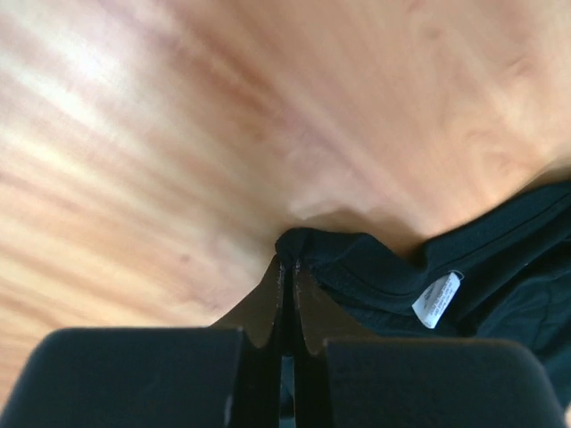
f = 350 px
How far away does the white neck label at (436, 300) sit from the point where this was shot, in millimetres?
Depth: 175 mm.
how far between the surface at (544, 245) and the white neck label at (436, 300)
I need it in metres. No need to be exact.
Somewhere around 0.06 m.
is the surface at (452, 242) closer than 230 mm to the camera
Yep
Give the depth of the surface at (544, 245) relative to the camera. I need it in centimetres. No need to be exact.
It's roughly 17 cm from the lens.
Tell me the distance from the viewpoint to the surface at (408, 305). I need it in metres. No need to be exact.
Close to 0.17 m.
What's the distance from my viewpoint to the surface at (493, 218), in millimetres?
Approximately 159 mm.
